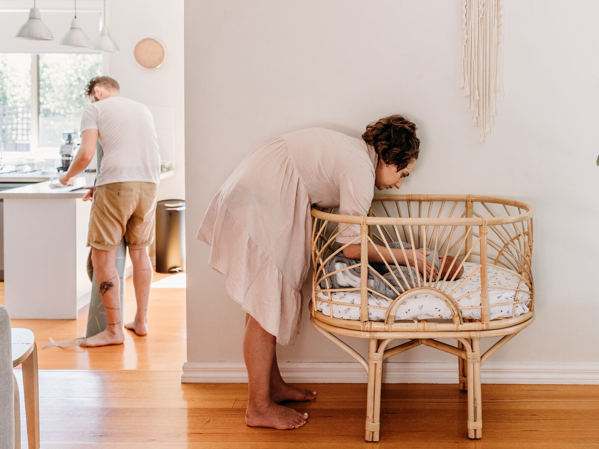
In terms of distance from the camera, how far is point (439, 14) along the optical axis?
2.19m

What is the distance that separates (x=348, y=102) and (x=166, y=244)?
2664 mm

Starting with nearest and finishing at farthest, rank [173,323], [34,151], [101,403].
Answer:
[101,403] → [173,323] → [34,151]

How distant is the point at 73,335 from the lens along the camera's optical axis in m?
2.99

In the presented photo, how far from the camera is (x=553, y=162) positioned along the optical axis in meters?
2.23

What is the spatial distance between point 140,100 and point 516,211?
3570mm

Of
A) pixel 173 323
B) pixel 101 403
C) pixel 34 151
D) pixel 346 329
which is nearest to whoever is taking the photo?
pixel 346 329

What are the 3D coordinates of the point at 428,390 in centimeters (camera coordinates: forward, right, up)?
(223, 52, -67)

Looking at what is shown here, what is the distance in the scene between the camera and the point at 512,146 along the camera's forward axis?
2.23 meters

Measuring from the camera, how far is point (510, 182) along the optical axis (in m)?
2.24

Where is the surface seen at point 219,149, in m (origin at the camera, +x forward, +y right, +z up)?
(2.25, -0.32, 0.30)

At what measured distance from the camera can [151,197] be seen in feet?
9.87

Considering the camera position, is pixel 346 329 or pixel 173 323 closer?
pixel 346 329

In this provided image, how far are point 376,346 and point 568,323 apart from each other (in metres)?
0.96

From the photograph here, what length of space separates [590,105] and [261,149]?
1.34 m

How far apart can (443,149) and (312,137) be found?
0.63 m

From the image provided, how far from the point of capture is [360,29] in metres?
2.18

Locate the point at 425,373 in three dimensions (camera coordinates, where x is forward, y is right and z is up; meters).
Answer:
(2.30, 0.53, -0.62)

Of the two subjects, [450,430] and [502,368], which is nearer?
[450,430]

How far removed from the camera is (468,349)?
1793mm

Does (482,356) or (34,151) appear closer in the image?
(482,356)

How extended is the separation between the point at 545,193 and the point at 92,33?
4038 mm

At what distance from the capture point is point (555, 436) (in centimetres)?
185
